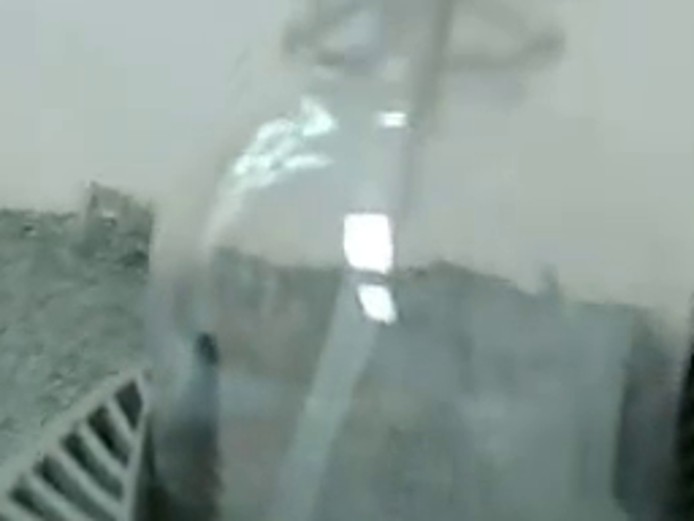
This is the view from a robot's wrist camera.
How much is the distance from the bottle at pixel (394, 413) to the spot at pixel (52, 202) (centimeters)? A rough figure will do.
46 centimeters.
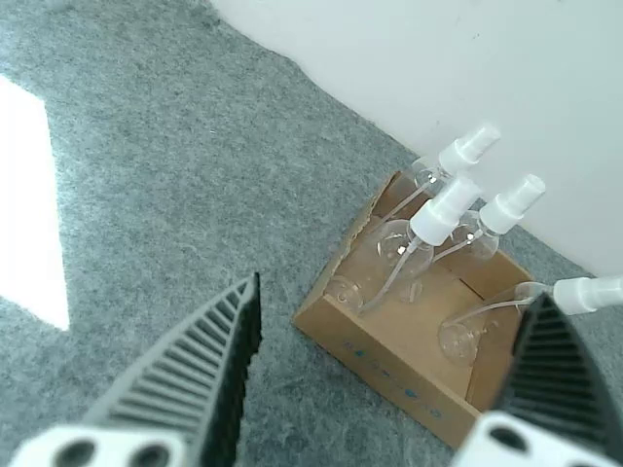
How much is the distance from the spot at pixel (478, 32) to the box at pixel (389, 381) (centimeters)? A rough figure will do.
32 centimeters.
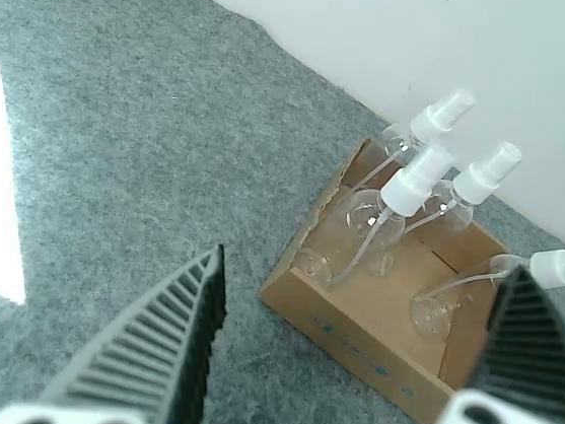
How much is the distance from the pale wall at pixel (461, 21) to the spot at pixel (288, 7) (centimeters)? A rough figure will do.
17 centimeters.
